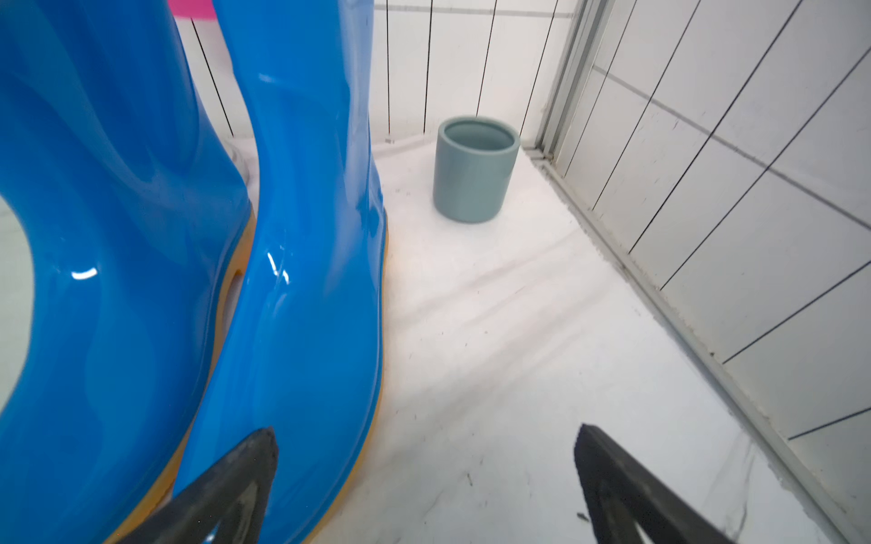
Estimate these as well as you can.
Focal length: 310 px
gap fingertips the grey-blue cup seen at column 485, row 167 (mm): 225
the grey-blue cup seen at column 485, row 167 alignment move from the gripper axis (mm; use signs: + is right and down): [46, -45]
